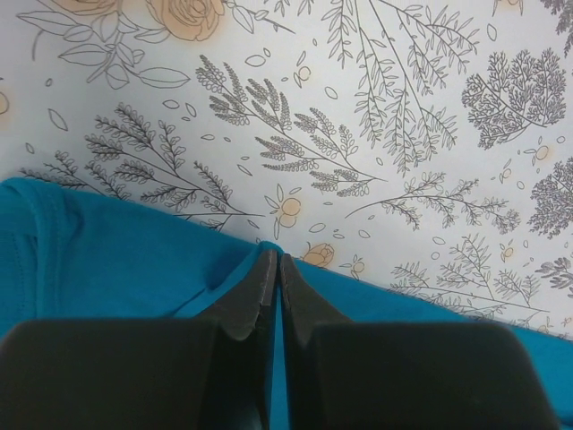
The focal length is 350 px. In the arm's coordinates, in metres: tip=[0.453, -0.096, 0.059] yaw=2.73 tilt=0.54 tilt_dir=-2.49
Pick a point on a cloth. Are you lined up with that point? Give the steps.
Cloth: at (74, 260)
Going straight down, the gripper lands at: (254, 220)
Gap right in the picture ≈ -0.087 m
Gap up in the picture ≈ -0.008 m
Picture right, in the arm's axes = (cos(yaw), sin(yaw)) = (cos(2.73), sin(2.73)) = (-0.916, 0.400)
Picture up, in the arm's axes = (-sin(yaw), cos(yaw)) = (-0.400, -0.916)
Move = gap right × picture right + gap up × picture up = -0.087 × (-0.916, 0.400) + (-0.008) × (-0.400, -0.916) = (0.083, -0.027) m
Goal = tip + move = (0.453, -0.096) + (0.083, -0.027) = (0.536, -0.123) m
Length of the move = √(0.083² + (-0.027)²) = 0.087 m
Lined up (within 0.02 m)? 0.087 ≥ 0.02, so no
